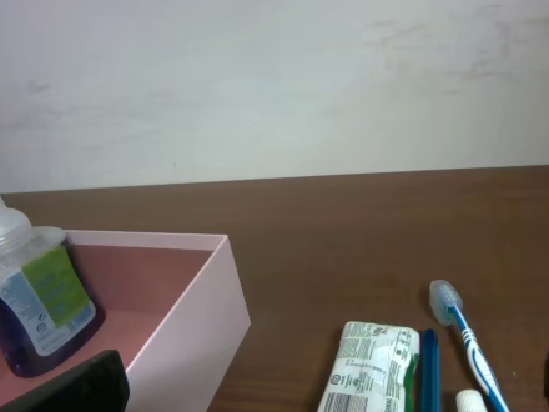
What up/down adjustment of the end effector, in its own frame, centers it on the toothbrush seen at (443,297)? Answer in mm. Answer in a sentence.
The up/down move of the end effector in its own frame that lines it up with the toothbrush seen at (443,297) is 120 mm down.

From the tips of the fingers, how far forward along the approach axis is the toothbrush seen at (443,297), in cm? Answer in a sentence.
To be level with the toothbrush seen at (443,297), the gripper must still advance 20.3 cm.

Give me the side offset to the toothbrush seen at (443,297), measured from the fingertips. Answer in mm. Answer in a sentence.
I need to move sideways to line up with the toothbrush seen at (443,297), and the move is 99 mm to the right.

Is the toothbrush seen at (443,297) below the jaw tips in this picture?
No.

